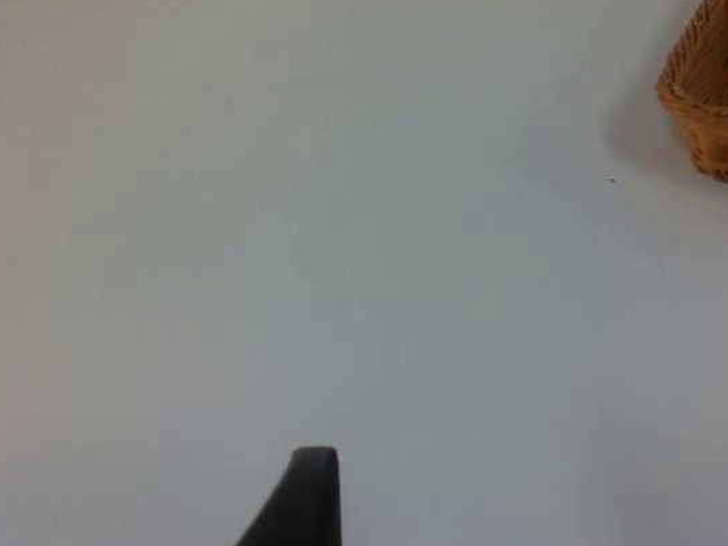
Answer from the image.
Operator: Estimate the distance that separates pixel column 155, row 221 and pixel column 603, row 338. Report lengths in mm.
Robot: 294 mm
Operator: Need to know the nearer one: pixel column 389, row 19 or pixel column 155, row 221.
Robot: pixel column 155, row 221
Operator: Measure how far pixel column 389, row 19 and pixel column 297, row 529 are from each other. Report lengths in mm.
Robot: 650 mm
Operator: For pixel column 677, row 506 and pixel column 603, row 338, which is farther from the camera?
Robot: pixel column 603, row 338
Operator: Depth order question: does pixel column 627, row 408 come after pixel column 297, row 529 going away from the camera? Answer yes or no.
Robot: yes
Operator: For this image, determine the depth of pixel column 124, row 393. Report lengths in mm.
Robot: 466 mm
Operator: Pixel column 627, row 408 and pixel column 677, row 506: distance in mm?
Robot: 56 mm
